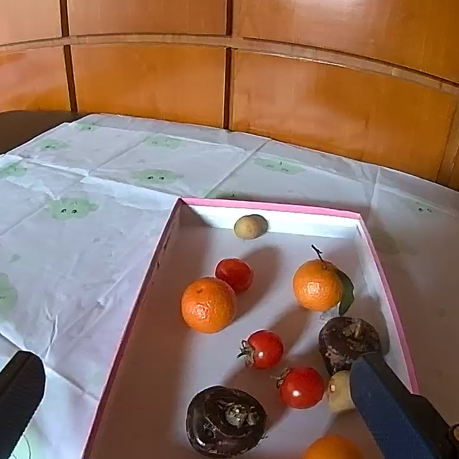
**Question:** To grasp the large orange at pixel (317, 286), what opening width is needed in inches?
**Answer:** Approximately 1.4 inches

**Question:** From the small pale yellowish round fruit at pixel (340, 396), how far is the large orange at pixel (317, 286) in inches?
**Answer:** Approximately 3.5 inches

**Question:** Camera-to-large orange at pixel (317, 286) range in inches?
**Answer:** Approximately 10.4 inches

